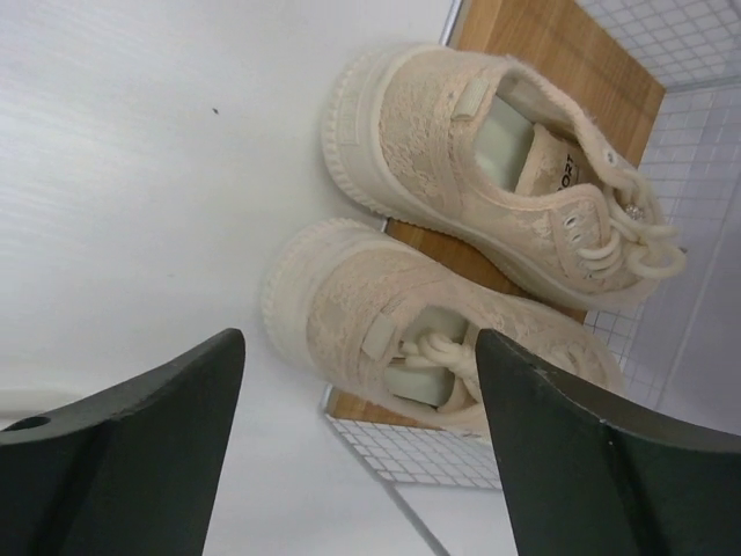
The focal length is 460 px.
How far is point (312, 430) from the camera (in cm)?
26.8
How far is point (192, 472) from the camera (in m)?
0.106
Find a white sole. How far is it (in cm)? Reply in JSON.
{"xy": [351, 141], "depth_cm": 19.8}
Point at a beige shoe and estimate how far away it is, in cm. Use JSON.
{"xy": [364, 312], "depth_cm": 17.7}
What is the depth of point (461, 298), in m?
0.191
